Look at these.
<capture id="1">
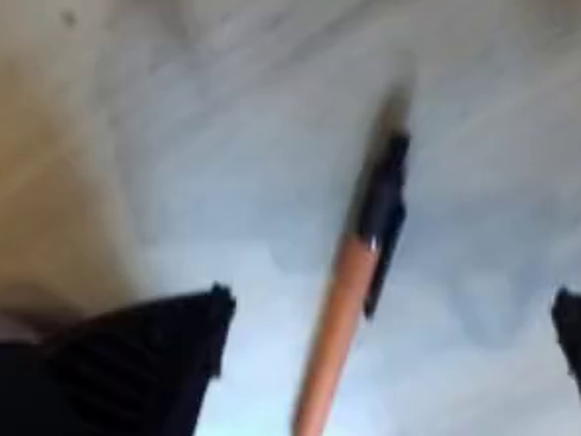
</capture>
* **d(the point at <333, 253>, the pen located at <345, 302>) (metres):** 0.017
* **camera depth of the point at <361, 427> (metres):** 0.278
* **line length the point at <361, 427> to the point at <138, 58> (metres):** 0.158
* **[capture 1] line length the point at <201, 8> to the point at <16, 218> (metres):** 0.092
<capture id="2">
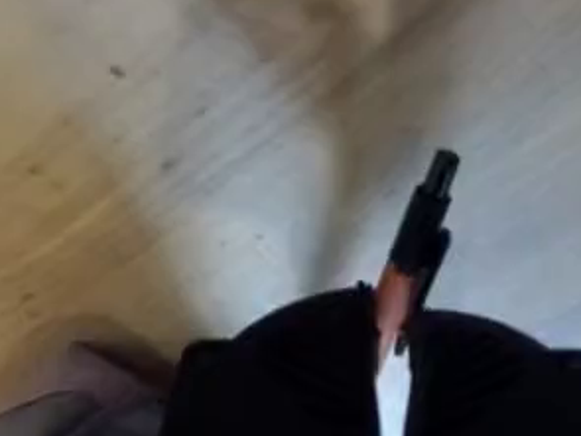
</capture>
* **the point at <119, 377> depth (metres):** 0.253
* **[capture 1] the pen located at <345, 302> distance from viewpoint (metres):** 0.236
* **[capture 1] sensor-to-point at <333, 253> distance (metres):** 0.241
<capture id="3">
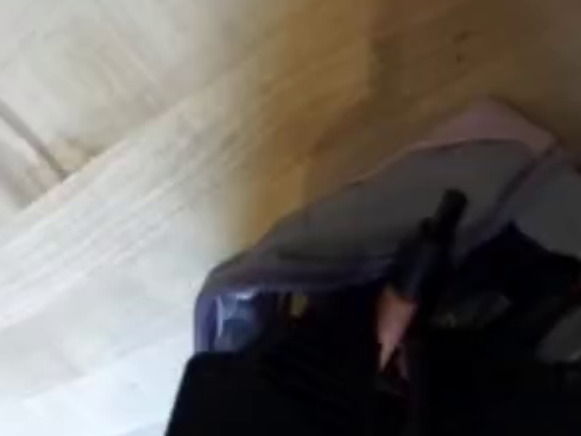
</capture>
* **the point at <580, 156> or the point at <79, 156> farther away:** point at <79, 156>
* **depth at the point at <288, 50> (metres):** 0.260
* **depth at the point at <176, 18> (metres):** 0.272
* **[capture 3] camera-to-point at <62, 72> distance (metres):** 0.308
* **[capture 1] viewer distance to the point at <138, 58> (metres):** 0.215
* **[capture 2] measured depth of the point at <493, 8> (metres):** 0.181
